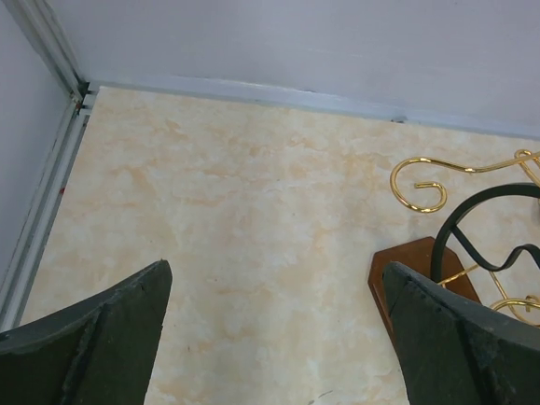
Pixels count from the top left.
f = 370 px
What's the straight-line gap from fingertip to the curled hook at x=524, y=156? Roughly is fine.
Distance is 26 cm.

